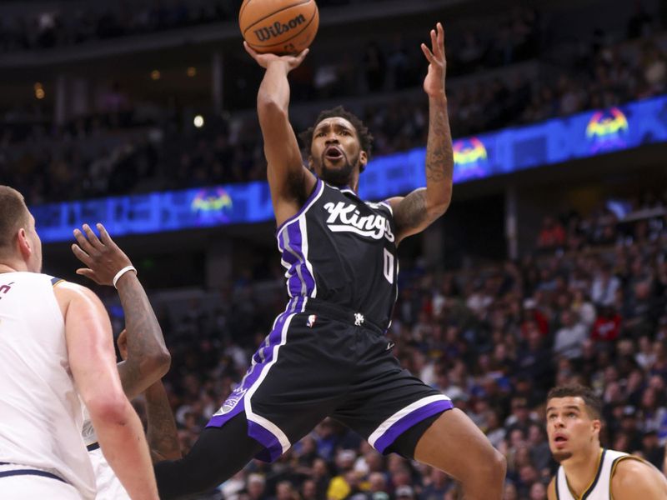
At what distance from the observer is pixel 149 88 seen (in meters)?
30.8

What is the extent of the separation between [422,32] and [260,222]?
6544 mm

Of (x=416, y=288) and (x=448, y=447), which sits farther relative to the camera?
(x=416, y=288)

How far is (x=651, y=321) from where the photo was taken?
13.1 metres

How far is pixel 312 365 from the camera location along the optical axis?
4.44 metres

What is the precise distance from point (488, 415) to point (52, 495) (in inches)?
372

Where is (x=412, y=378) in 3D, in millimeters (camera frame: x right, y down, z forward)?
(356, 582, 4625)

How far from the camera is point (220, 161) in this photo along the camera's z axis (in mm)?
24438

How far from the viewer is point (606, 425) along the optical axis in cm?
1067

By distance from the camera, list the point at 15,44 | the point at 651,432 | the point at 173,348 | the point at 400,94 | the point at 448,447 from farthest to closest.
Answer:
the point at 15,44 → the point at 400,94 → the point at 173,348 → the point at 651,432 → the point at 448,447

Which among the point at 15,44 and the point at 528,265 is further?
the point at 15,44

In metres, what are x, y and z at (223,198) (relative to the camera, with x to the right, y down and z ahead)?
(-2.56, -1.19, 23.75)

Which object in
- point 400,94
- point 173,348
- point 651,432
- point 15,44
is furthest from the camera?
point 15,44

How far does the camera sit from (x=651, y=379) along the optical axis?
10984 millimetres

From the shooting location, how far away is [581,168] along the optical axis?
65.6 ft

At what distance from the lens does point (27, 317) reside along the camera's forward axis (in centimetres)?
297

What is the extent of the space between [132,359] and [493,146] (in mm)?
17415

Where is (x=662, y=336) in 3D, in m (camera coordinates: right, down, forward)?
(4.05, 1.06, 12.59)

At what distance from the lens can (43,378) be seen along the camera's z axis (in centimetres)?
294

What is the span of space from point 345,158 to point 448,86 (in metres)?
18.4

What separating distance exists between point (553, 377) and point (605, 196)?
383 inches

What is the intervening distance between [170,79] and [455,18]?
31.1 ft
